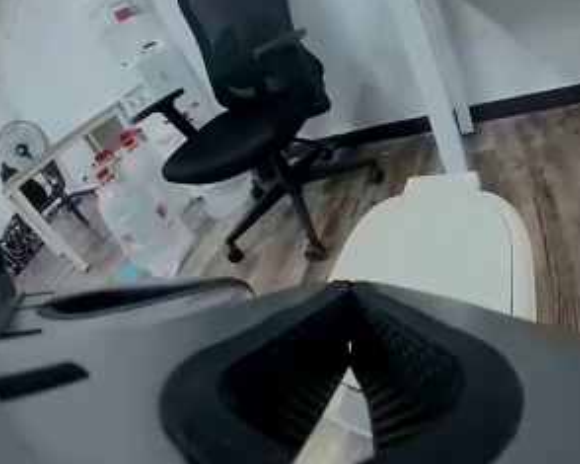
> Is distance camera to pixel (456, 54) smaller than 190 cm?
yes
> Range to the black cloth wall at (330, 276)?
This image doesn't seem to have a black cloth wall in it.
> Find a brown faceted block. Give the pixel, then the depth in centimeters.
No brown faceted block in view, so I can't say.
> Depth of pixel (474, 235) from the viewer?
From the viewpoint of this photo, pixel (474, 235) is 29.3 cm away.
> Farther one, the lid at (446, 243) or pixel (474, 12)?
Of the lid at (446, 243) and pixel (474, 12), the one farther from the camera is pixel (474, 12).
